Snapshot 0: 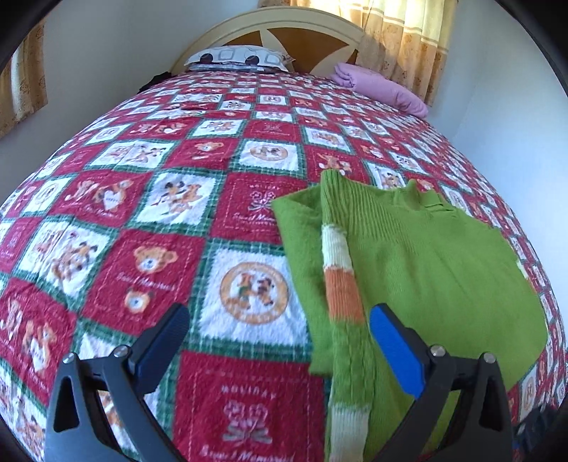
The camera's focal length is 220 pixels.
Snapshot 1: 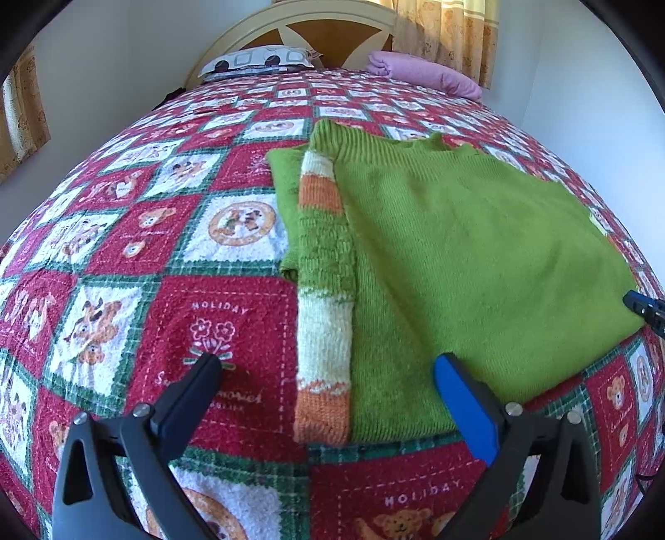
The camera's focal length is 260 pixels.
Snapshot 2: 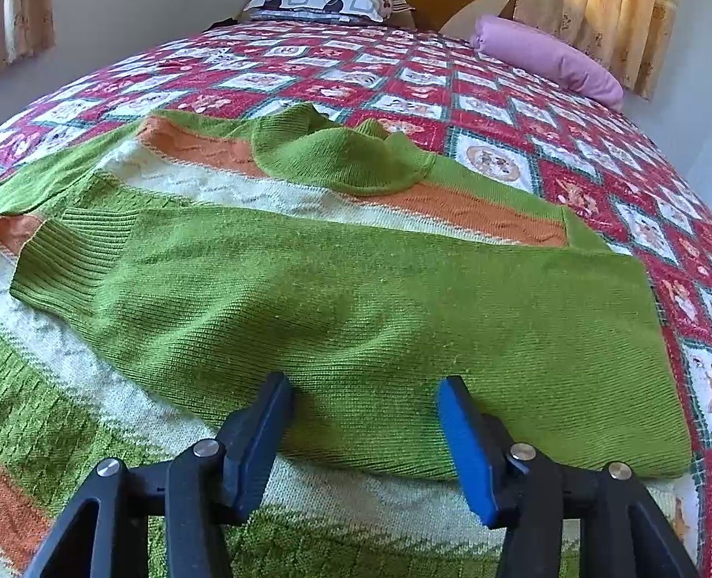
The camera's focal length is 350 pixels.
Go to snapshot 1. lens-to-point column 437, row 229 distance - 0.146 m
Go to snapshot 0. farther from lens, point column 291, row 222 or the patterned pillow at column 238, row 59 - the patterned pillow at column 238, row 59
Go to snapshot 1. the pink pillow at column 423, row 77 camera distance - 0.812 m
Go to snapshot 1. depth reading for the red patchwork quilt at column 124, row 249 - 0.154 m
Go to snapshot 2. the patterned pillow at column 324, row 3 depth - 0.959 m
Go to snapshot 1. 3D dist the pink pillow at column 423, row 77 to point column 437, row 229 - 1.195 m
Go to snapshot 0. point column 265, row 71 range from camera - 0.897 m
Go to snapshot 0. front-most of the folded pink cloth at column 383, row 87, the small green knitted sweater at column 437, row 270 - the small green knitted sweater
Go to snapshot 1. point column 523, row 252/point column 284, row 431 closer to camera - point column 284, row 431
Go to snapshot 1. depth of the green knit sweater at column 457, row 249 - 0.136 m
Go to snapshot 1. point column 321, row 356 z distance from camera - 0.093 m
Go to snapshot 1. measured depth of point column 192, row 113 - 0.423 m
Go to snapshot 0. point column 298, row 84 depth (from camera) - 0.770 m
